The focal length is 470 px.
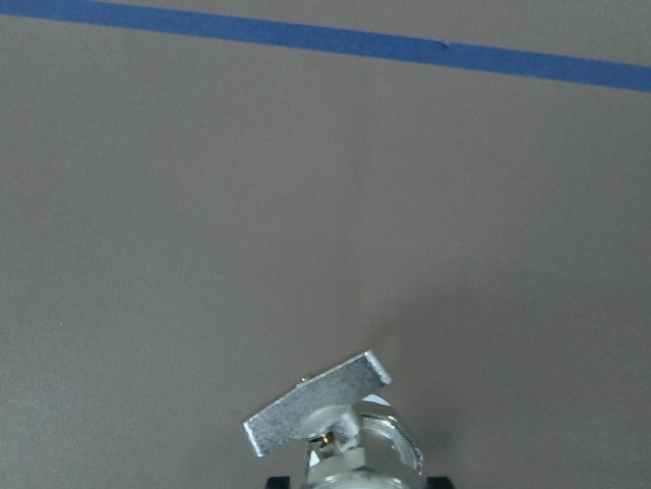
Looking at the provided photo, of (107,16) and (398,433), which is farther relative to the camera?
(107,16)

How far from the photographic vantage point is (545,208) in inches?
7.70

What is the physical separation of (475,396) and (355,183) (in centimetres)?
10.4

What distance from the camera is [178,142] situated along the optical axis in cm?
20.6

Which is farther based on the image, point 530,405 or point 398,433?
point 530,405

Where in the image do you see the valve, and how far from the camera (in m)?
(351, 443), 0.143 m

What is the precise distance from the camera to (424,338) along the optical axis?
0.201 meters

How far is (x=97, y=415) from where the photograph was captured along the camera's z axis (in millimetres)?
213

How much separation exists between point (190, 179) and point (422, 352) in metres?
0.125

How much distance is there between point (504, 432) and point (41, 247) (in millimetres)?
219

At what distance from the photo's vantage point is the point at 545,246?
0.643ft

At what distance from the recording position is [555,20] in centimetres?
19.3

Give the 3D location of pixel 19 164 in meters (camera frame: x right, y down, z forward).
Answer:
(-0.138, -0.037, 0.212)

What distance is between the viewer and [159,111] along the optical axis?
0.677ft

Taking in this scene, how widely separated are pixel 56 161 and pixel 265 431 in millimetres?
153

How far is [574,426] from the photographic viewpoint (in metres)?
0.197

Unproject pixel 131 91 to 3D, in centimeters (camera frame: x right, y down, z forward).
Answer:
(-8.5, -6.8, 20.7)
